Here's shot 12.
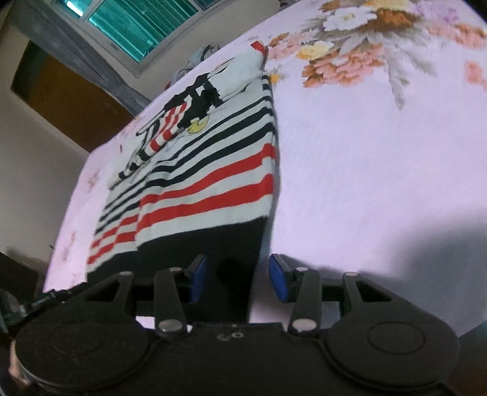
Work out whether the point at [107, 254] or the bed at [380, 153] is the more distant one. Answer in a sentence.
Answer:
In terms of distance to the camera, between the point at [107, 254] and the bed at [380, 153] the larger belongs to the point at [107, 254].
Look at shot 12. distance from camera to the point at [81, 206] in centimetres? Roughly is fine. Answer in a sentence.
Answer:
The point at [81, 206] lies at roughly 66 cm from the camera.
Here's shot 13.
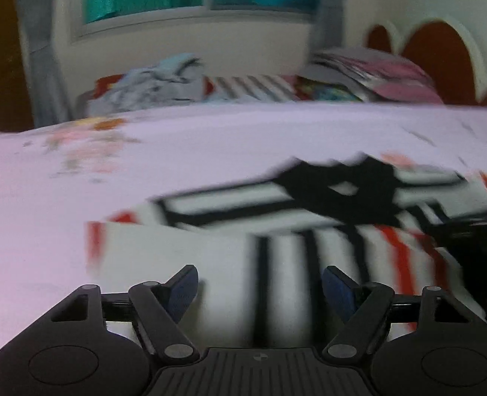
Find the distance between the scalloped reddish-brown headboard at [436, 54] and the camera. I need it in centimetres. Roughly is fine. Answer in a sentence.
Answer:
The range from the camera to the scalloped reddish-brown headboard at [436, 54] is 113 cm.
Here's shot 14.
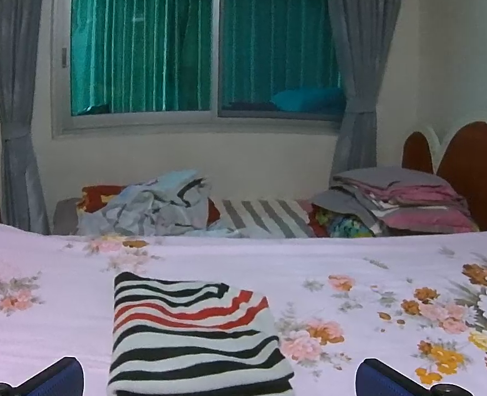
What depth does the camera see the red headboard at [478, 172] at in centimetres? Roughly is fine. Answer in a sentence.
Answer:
Looking through the camera, the red headboard at [478, 172] is about 175 cm away.
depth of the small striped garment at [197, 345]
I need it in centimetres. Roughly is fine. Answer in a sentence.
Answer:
The camera depth at the small striped garment at [197, 345] is 50 cm.
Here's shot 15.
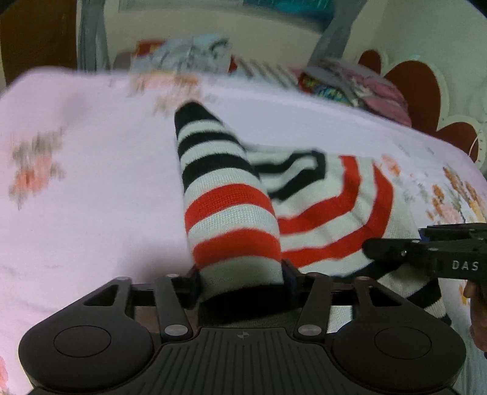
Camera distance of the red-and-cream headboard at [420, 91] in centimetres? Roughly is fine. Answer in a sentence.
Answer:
The camera is separated from the red-and-cream headboard at [420, 91] by 105 cm.
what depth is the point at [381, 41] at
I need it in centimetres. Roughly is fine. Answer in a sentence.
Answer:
The camera sees the point at [381, 41] at a depth of 131 cm.
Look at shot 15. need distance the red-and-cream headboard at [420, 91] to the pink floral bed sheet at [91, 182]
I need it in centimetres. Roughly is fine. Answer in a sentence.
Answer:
The estimated distance from the pink floral bed sheet at [91, 182] to the red-and-cream headboard at [420, 91] is 180 cm.
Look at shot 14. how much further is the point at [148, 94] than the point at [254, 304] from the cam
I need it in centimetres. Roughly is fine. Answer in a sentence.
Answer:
Subtracting the depth of the point at [254, 304] from that of the point at [148, 94] gives 160 cm.
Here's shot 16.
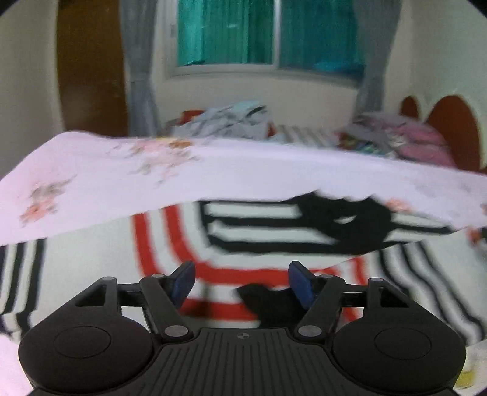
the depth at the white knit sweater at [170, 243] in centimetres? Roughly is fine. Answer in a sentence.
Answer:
The white knit sweater at [170, 243] lies at roughly 22 cm from the camera.
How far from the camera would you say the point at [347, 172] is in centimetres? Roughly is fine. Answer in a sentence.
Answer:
The estimated depth of the point at [347, 172] from the camera is 39 cm.
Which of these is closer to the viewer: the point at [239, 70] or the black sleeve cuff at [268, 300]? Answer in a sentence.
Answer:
Comparing how far the point at [239, 70] and the black sleeve cuff at [268, 300] are from the camera, the nearer is the black sleeve cuff at [268, 300].
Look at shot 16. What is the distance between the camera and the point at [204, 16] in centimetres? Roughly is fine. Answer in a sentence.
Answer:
The camera's distance to the point at [204, 16] comes out to 130 cm.
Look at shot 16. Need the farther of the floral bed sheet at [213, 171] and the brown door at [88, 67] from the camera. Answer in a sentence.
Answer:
Of the floral bed sheet at [213, 171] and the brown door at [88, 67], the camera is farther from the brown door.
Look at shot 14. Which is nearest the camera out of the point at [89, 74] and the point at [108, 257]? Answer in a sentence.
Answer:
In the depth comparison of the point at [89, 74] and the point at [108, 257], the closer one is the point at [108, 257].
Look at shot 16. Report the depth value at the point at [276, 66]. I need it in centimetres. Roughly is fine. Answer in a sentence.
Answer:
Measured from the camera, the point at [276, 66] is 154 cm away.
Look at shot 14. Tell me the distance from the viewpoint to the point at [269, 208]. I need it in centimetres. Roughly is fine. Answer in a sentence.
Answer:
Relative to the camera, the point at [269, 208] sits at a depth of 218 cm.
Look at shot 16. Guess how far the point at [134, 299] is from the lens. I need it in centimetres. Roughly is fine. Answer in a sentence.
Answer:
The distance between the lens and the point at [134, 299] is 9 cm.
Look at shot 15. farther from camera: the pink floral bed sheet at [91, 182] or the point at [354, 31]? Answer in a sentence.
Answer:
Between the pink floral bed sheet at [91, 182] and the point at [354, 31], the object deeper in the scene is the point at [354, 31].
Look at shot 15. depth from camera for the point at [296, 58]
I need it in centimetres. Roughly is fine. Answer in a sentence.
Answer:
Looking through the camera, the point at [296, 58] is about 154 cm away.
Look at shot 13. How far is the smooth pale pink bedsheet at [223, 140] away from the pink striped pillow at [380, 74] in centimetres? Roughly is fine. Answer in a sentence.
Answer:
As the crow flies, the smooth pale pink bedsheet at [223, 140] to the pink striped pillow at [380, 74] is 95 cm.
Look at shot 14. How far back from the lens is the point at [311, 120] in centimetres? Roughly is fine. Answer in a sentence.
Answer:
Relative to the camera, the point at [311, 120] sits at a depth of 239 cm.
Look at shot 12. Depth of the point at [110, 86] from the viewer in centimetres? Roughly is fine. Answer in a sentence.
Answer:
The range from the camera to the point at [110, 86] is 170 cm.
